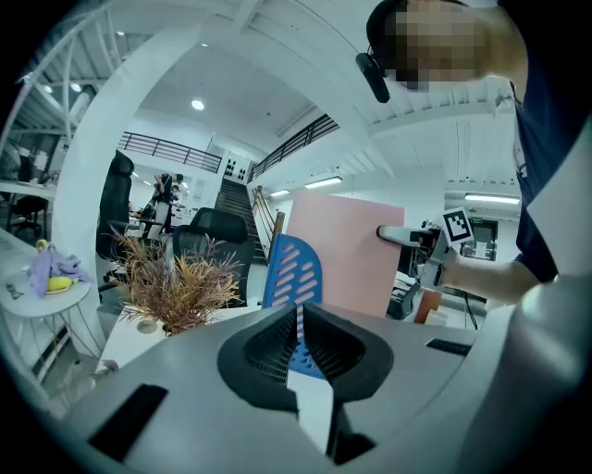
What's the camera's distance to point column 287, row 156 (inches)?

122.3

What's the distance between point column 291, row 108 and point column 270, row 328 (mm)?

5344

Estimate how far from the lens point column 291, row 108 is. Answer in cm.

349.1

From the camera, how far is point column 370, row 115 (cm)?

135.7

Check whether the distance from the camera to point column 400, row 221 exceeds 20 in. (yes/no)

no

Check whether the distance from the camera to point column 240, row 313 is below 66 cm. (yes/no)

yes

